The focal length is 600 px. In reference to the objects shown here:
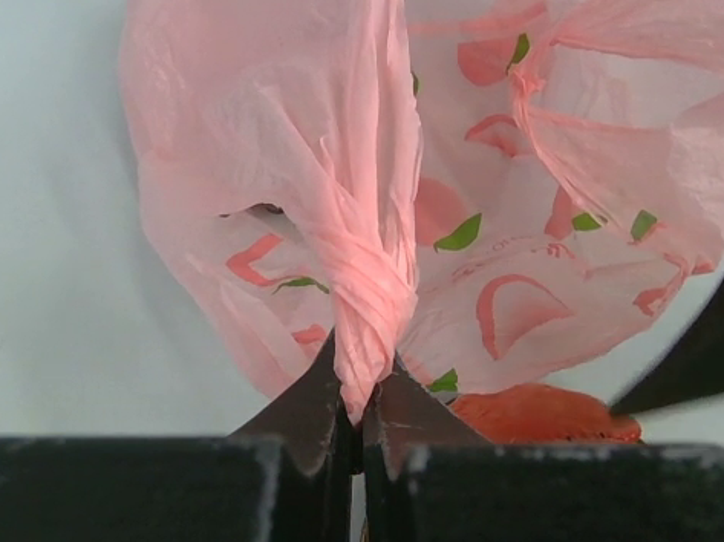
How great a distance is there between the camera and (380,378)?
10.7 cm

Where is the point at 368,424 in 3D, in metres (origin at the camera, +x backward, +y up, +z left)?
(-0.089, -0.023, -0.001)

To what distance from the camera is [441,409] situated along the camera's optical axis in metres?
0.093

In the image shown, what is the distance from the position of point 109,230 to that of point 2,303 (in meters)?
0.071

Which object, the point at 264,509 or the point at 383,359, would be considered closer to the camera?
the point at 264,509

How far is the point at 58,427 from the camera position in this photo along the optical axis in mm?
324

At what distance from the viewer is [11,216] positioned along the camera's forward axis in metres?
0.355

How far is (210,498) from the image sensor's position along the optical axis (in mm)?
33

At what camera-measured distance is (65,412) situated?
327 millimetres

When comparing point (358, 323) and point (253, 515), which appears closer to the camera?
point (253, 515)

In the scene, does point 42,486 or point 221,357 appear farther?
point 221,357

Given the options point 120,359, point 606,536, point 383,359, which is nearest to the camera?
point 606,536

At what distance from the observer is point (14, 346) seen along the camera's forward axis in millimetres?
332

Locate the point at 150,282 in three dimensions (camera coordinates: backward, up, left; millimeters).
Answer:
(-362, -6, 129)

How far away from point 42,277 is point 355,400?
1.019ft

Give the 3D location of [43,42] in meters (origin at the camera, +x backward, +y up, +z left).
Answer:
(-0.396, 0.154, 0.213)

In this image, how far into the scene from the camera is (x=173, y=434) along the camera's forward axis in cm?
33.7

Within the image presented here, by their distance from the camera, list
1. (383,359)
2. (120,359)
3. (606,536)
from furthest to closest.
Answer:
(120,359)
(383,359)
(606,536)

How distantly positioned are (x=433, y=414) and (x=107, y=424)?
11.41 inches

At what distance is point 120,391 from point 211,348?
55 millimetres

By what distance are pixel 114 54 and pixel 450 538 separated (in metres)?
0.442

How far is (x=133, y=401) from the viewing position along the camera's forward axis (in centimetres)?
33.7

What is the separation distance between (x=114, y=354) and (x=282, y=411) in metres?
0.284
